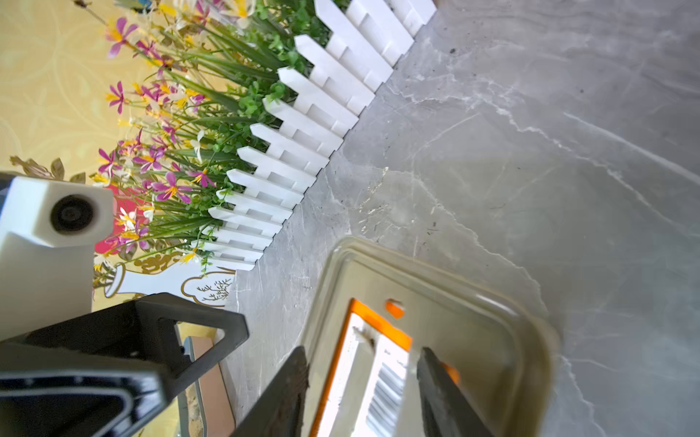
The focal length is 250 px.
| camera-to-point at (77, 132) distance | 438 mm |
| the point at (305, 200) observed depth | 402 mm |
| d(the point at (383, 116), the point at (77, 132)) | 549 mm |
